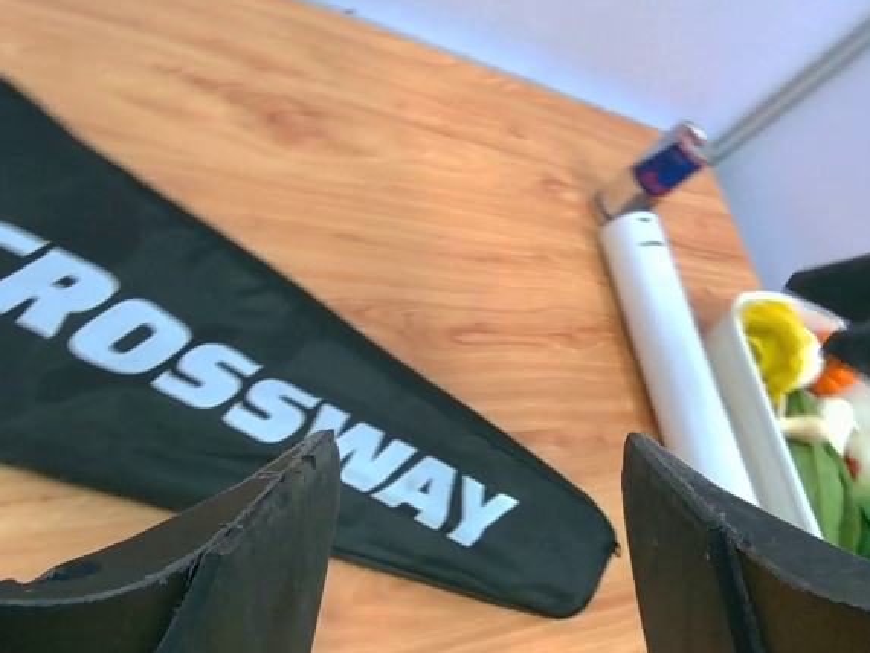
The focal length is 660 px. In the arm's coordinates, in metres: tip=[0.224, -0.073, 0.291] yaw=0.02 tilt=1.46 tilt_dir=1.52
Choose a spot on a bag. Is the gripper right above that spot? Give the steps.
Bag: pixel (67, 337)
Where the gripper would land: (192, 630)
Error right in the image ~ -0.101 m
Error up in the image ~ 0.130 m
Image right, in the arm's axes = (cos(yaw), sin(yaw)) = (cos(0.02), sin(0.02)) = (1.000, 0.020)
Image up, in the arm's axes = (-sin(yaw), cos(yaw)) = (-0.020, 1.000)
Move = error right * image right + error up * image up = -0.101 * (1.000, 0.020) + 0.130 * (-0.020, 1.000) = (-0.104, 0.128) m
Target = tip + move = (0.224, -0.073) + (-0.104, 0.128) = (0.120, 0.055) m
Distance to move = sqrt((-0.104)**2 + 0.128**2) = 0.165 m
Lined up (within 0.02 m)? 0.165 >= 0.02, so no
